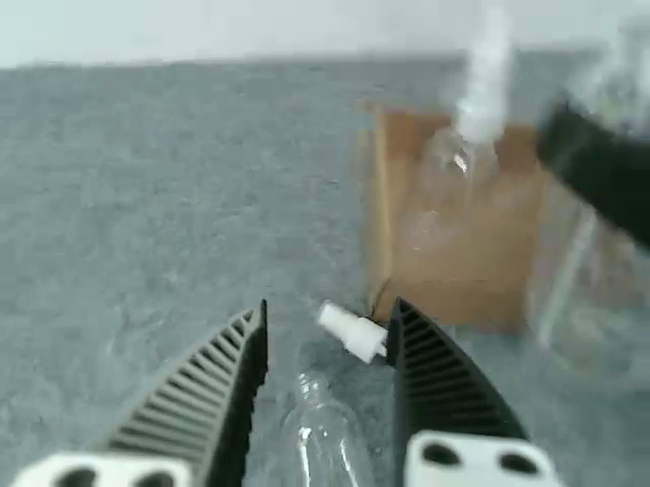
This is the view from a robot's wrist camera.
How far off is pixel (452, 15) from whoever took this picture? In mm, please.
470 millimeters
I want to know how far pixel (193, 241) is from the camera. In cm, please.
31.8 centimeters
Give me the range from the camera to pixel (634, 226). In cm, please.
8.6 centimeters
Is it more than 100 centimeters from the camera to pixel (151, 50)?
Nope
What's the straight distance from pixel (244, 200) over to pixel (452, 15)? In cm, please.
30.5 centimeters
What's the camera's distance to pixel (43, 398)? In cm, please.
25.1 centimeters
